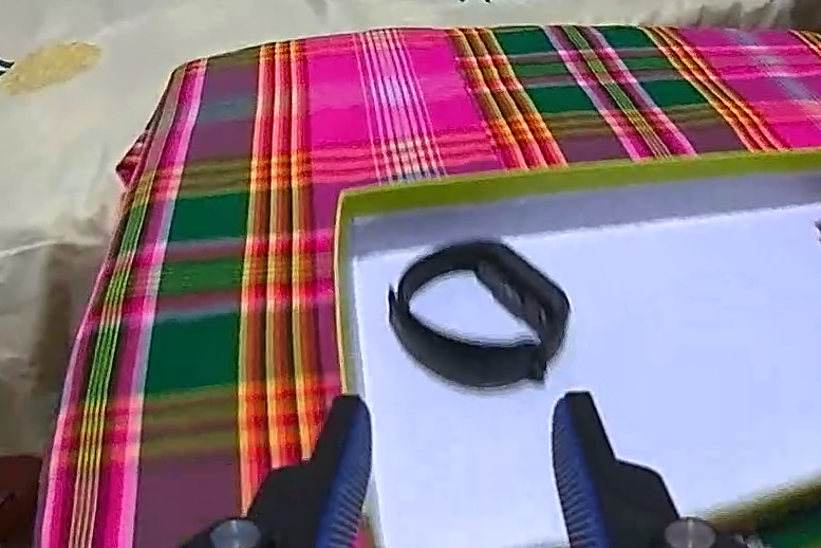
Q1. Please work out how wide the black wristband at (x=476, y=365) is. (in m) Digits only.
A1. 0.063

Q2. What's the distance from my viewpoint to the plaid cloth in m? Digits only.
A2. 0.226

